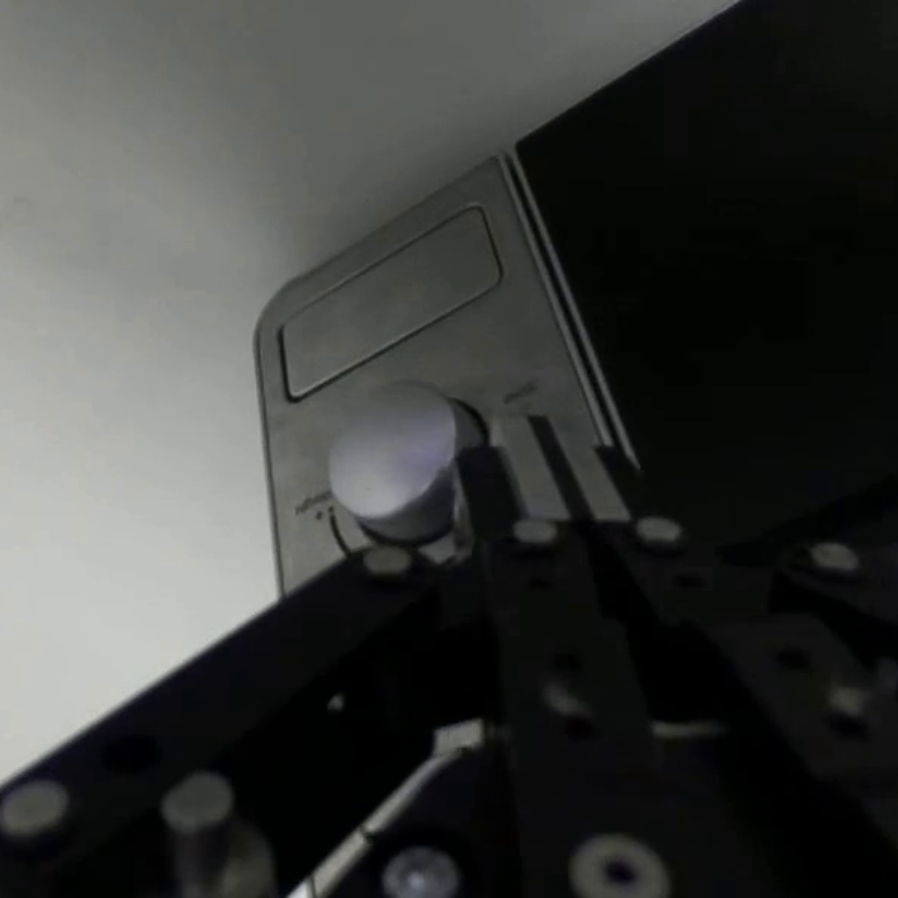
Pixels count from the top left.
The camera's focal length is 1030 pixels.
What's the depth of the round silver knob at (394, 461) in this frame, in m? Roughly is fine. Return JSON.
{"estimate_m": 0.20}
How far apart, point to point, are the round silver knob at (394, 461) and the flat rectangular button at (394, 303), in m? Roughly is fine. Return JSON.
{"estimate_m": 0.05}
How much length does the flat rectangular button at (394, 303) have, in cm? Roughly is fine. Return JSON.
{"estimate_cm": 6}
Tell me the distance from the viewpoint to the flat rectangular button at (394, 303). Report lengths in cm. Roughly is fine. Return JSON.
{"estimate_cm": 24}
